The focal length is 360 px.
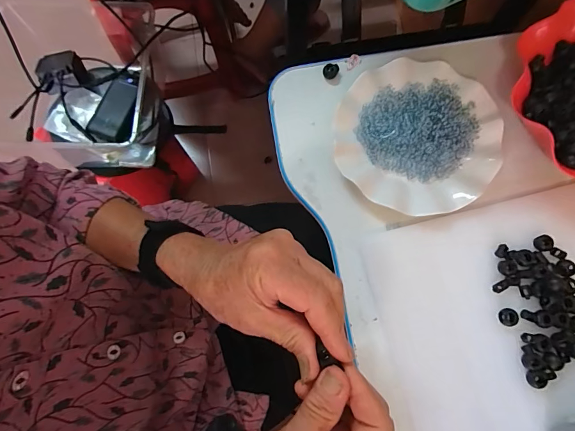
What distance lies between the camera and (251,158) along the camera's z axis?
115.0cm

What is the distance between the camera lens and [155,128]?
30.67 inches

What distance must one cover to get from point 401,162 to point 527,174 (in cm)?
14.4

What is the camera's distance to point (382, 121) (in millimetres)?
422

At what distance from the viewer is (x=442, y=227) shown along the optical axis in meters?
0.40

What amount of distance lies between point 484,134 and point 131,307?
0.42m

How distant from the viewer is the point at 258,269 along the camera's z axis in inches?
8.93

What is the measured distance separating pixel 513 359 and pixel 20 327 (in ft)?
1.40

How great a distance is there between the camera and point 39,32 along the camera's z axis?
2.504ft

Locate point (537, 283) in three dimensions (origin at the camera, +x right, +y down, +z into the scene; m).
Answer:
(0.257, 0.070, 0.369)

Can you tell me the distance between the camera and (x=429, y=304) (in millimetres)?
382

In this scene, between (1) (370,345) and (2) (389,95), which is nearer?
(1) (370,345)

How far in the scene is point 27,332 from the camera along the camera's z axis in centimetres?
24.7

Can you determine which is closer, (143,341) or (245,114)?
(143,341)

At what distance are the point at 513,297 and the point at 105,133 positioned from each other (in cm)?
77.1

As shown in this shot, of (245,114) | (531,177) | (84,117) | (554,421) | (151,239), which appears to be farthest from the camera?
(245,114)

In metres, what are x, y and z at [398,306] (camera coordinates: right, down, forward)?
(0.119, 0.097, 0.384)

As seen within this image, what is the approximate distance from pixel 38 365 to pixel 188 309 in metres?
0.17

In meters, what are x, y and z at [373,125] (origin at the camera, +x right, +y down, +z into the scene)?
(0.099, -0.104, 0.417)

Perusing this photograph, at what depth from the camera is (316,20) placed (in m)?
1.24

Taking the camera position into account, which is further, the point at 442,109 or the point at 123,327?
the point at 442,109

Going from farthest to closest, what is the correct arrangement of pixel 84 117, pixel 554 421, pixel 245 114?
pixel 245 114
pixel 84 117
pixel 554 421

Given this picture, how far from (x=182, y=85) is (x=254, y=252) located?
95.9cm
